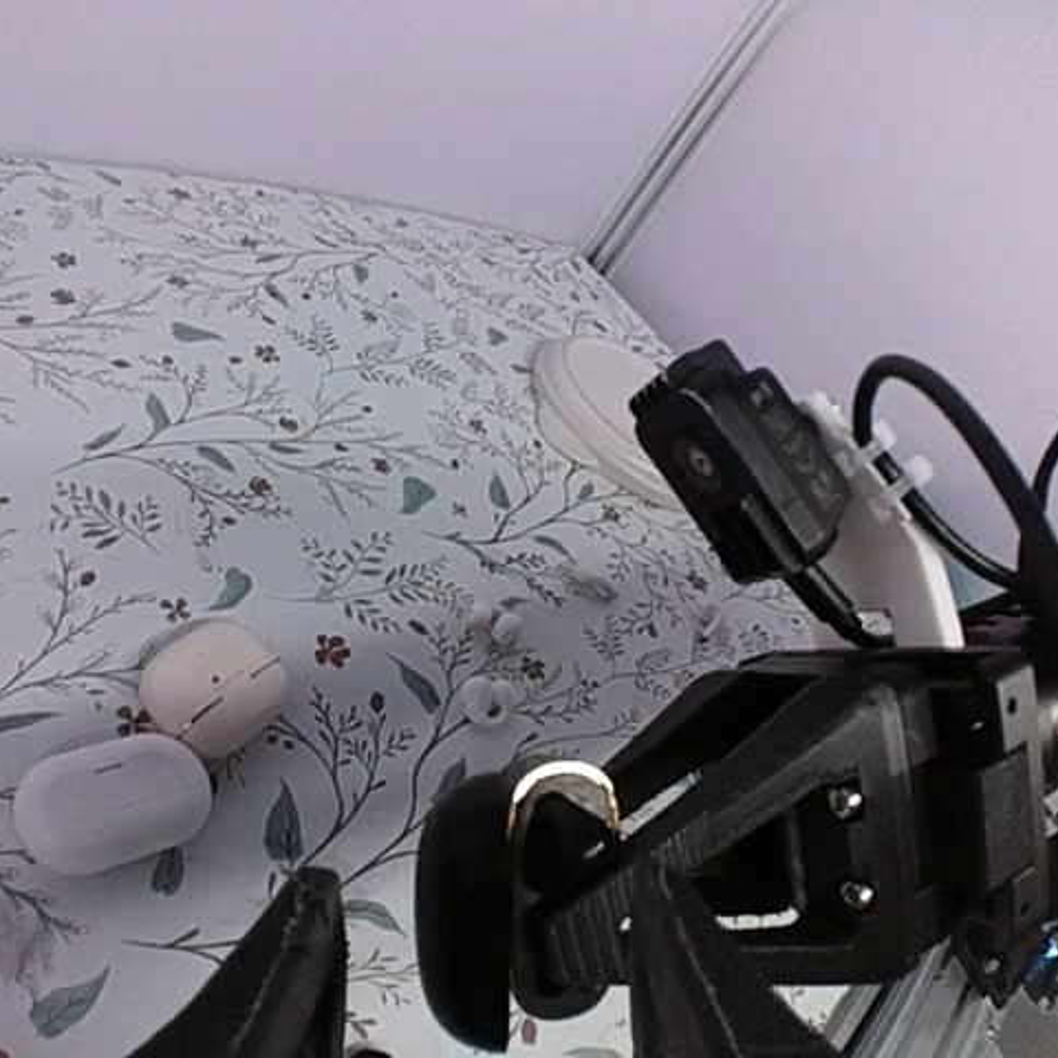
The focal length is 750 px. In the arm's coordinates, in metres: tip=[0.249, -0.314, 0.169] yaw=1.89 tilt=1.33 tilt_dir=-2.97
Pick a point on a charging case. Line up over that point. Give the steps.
Charging case: pixel (102, 805)
Where the gripper would land: (222, 1025)
Gap right in the image ≈ -0.054 m
Gap up in the image ≈ 0.055 m
Image right, in the arm's axes = (cos(yaw), sin(yaw)) = (cos(1.89), sin(1.89)) = (-0.314, 0.949)
Image up, in the arm's axes = (-sin(yaw), cos(yaw)) = (-0.949, -0.314)
Move = gap right * image right + gap up * image up = -0.054 * (-0.314, 0.949) + 0.055 * (-0.949, -0.314) = (-0.035, -0.069) m
New position = tip + move = (0.249, -0.314) + (-0.035, -0.069) = (0.214, -0.383) m
Length of the move = sqrt((-0.035)^2 + (-0.069)^2) = 0.077 m
Lined up already (within 0.02 m)? 0.077 >= 0.02, so no
